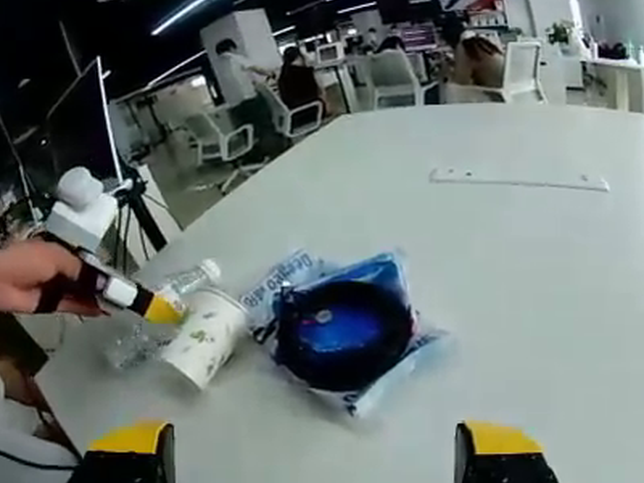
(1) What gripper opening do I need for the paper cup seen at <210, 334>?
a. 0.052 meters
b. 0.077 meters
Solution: a
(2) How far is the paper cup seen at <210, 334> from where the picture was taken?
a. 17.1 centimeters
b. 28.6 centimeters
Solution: b
